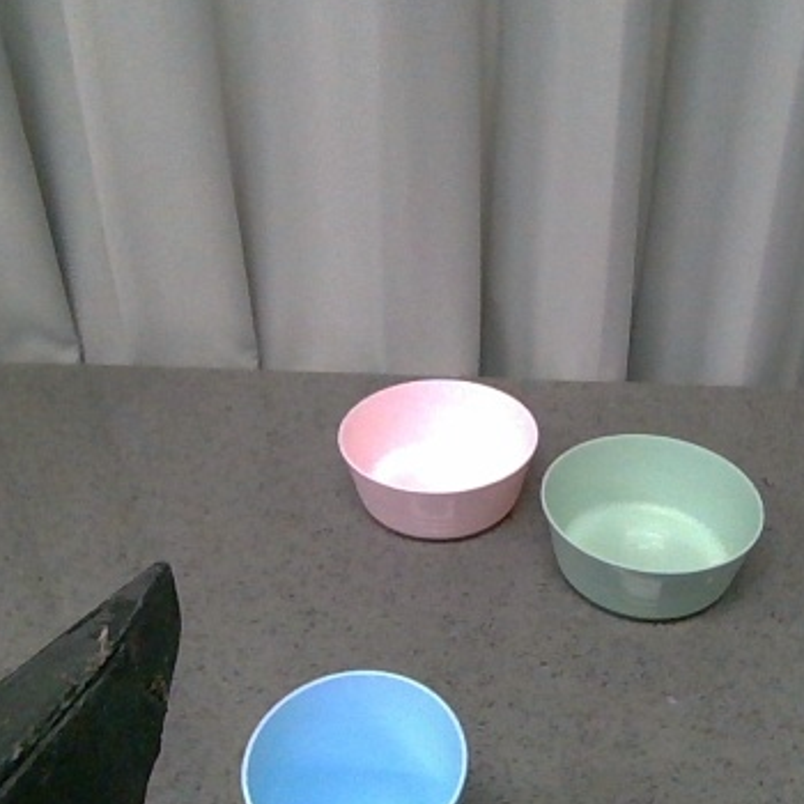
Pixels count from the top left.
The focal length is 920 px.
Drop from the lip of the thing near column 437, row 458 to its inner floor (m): 0.044 m
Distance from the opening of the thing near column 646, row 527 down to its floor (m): 0.044 m
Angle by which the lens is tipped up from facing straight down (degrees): 59 deg
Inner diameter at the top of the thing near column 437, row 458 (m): 0.115 m
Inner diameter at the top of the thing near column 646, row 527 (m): 0.112 m
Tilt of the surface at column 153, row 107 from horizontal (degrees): 85 deg
